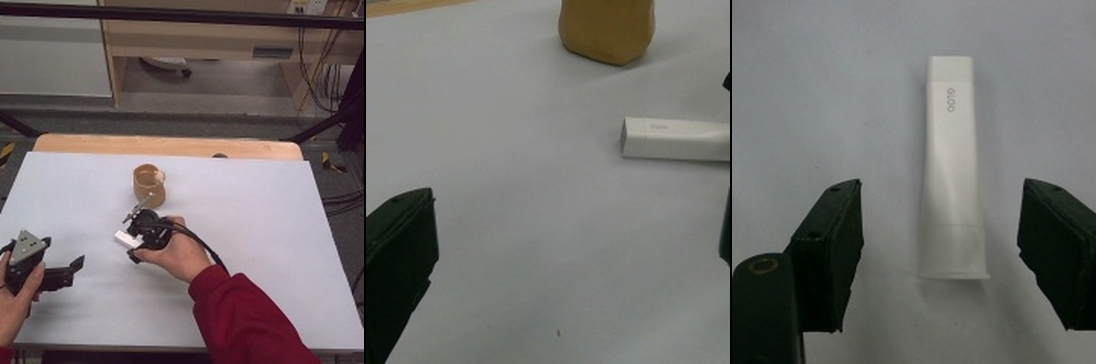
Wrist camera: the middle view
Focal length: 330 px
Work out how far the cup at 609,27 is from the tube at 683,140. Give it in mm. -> 121 mm.
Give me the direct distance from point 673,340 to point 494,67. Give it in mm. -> 240 mm.
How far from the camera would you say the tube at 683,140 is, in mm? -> 203 mm.
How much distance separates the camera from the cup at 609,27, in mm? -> 265 mm.
